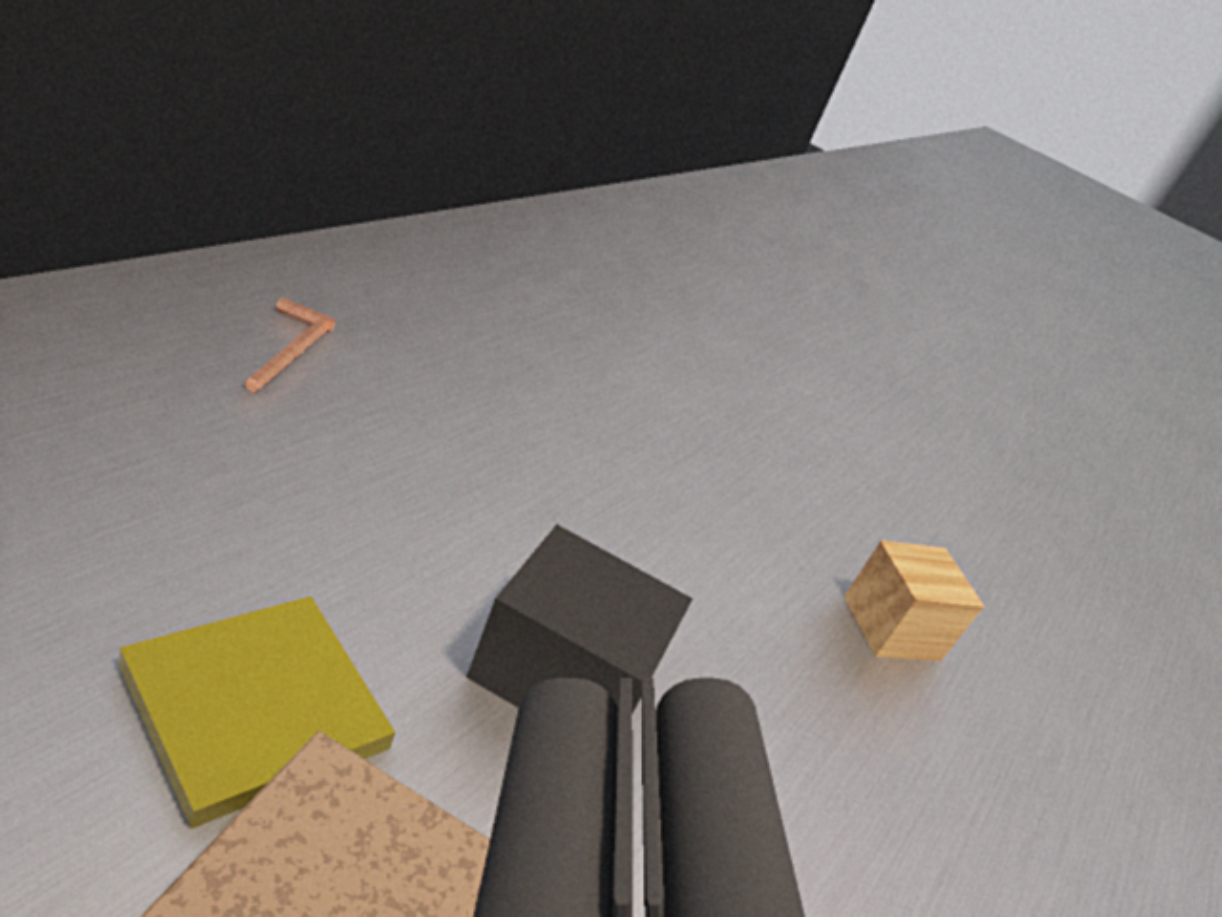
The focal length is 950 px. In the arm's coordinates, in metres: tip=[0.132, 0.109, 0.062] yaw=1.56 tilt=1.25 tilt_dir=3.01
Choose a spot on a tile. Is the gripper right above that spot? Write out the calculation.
Tile: pixel (247, 702)
Where the gripper would land if lowered vertically: below the picture
Gap right in the picture ≈ -0.057 m
Gap up in the picture ≈ 0.074 m
Picture right, in the arm's axes = (cos(yaw), sin(yaw)) = (cos(1.56), sin(1.56)) = (0.011, 1.000)
Picture up, in the arm's axes = (-sin(yaw), cos(yaw)) = (-1.000, 0.011)
Move = gap right × picture right + gap up × picture up = -0.057 × (0.011, 1.000) + 0.074 × (-1.000, 0.011) = (-0.075, -0.056) m
Goal = tip + move = (0.132, 0.109) + (-0.075, -0.056) = (0.057, 0.053) m
Distance to move = √((-0.075)² + (-0.056)²) = 0.094 m
Lined up (within 0.02 m)? 0.094 ≥ 0.02, so no
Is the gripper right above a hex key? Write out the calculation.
Hex key: pixel (294, 346)
Where the gripper would land if lowered vertically: below the picture
Gap right in the picture ≈ -0.089 m
Gap up in the picture ≈ 0.231 m
Picture right, in the arm's axes = (cos(yaw), sin(yaw)) = (cos(1.56), sin(1.56)) = (0.011, 1.000)
Picture up, in the arm's axes = (-sin(yaw), cos(yaw)) = (-1.000, 0.011)
Move = gap right × picture right + gap up × picture up = -0.089 × (0.011, 1.000) + 0.231 × (-1.000, 0.011) = (-0.232, -0.086) m
Goal = tip + move = (0.132, 0.109) + (-0.232, -0.086) = (-0.100, 0.023) m
Distance to move = √((-0.232)² + (-0.086)²) = 0.247 m
Lined up (within 0.02 m)? 0.247 ≥ 0.02, so no
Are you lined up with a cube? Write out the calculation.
Cube: pixel (911, 602)
Where the gripper would land if lowered vertically: below the picture
Gap right in the picture ≈ 0.129 m
Gap up in the picture ≈ 0.153 m
Picture right, in the arm's axes = (cos(yaw), sin(yaw)) = (cos(1.56), sin(1.56)) = (0.011, 1.000)
Picture up, in the arm's axes = (-sin(yaw), cos(yaw)) = (-1.000, 0.011)
Move = gap right × picture right + gap up × picture up = 0.129 × (0.011, 1.000) + 0.153 × (-1.000, 0.011) = (-0.152, 0.131) m
Goal = tip + move = (0.132, 0.109) + (-0.152, 0.131) = (-0.020, 0.240) m
Distance to move = √((-0.152)² + 0.131²) = 0.201 m
Lined up (within 0.02 m)? 0.201 ≥ 0.02, so no
